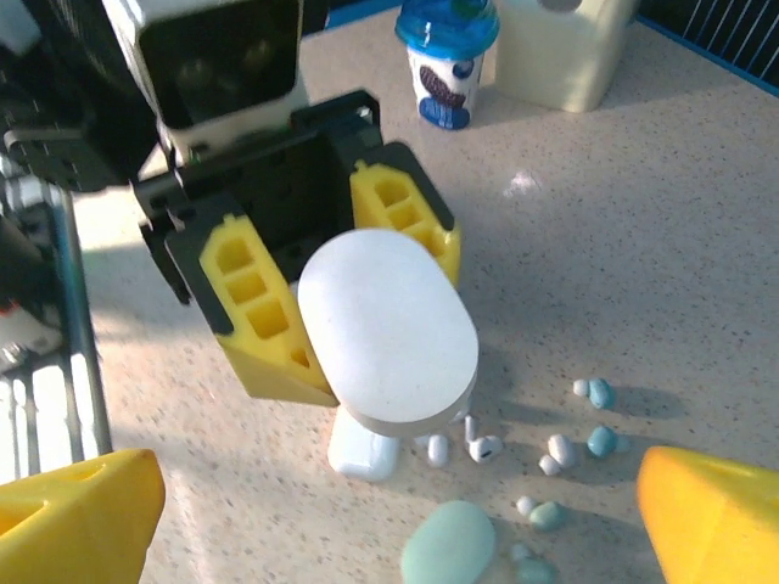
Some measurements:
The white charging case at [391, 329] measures 3.9 cm across.
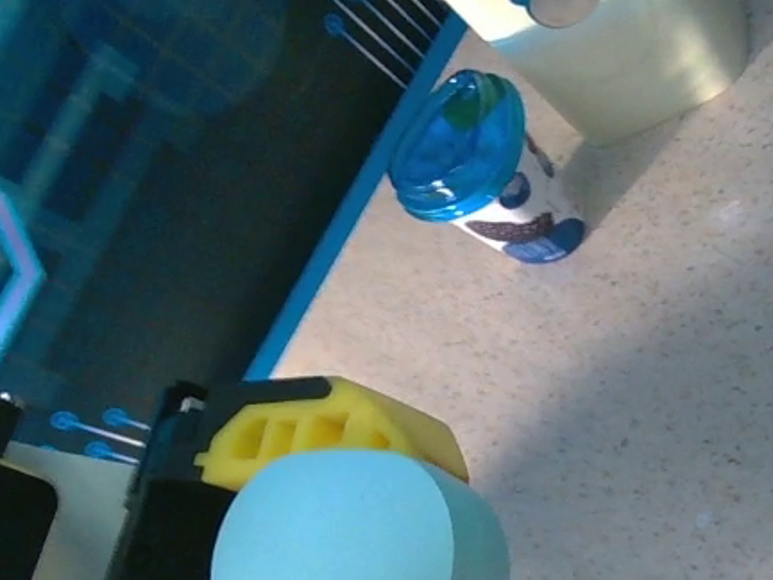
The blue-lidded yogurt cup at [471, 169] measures 8.4 cm across.
